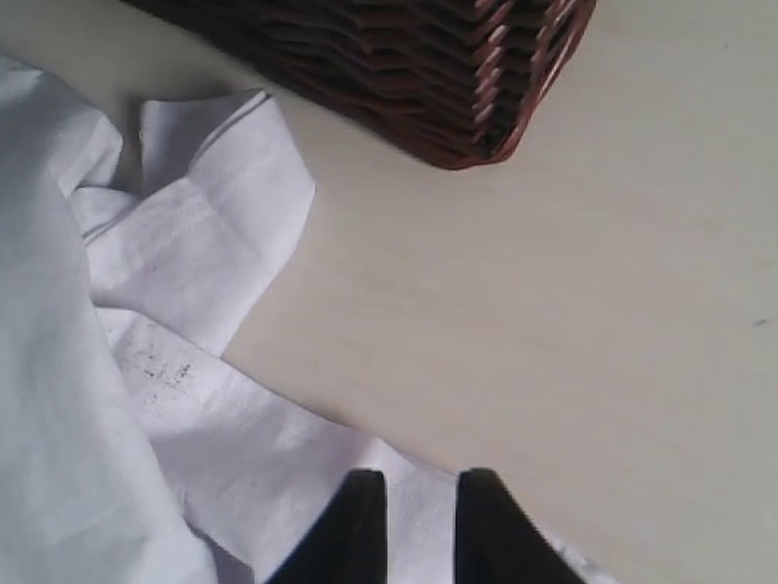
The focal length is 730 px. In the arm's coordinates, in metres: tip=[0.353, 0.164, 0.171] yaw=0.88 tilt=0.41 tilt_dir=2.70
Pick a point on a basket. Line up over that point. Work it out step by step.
Basket: at (447, 74)
Where the gripper would land: (460, 416)
Error right in the picture ≈ -0.005 m
Error up in the picture ≈ 0.117 m
Picture right, in the arm's axes = (cos(yaw), sin(yaw)) = (cos(0.88), sin(0.88)) = (0.637, 0.771)
Picture up, in the arm's axes = (-sin(yaw), cos(yaw)) = (-0.771, 0.637)
Move = error right * picture right + error up * picture up = -0.005 * (0.637, 0.771) + 0.117 * (-0.771, 0.637) = (-0.093, 0.071) m
Target = tip + move = (0.353, 0.164) + (-0.093, 0.071) = (0.260, 0.235) m
Length of the move = sqrt((-0.093)^2 + 0.071^2) = 0.117 m
Lined up to begin with (within 0.02 m)? 0.117 >= 0.02, so no
